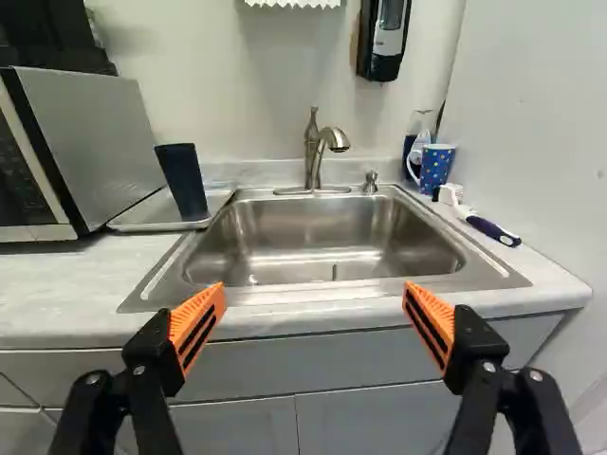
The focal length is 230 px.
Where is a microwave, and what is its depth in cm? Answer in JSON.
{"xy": [79, 161], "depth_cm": 41.8}
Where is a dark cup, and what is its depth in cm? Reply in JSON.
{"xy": [177, 158], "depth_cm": 51.1}
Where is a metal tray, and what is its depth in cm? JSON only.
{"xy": [155, 213], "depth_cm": 58.7}
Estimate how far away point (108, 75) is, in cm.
52.7
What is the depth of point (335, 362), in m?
0.349
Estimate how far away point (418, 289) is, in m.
0.158
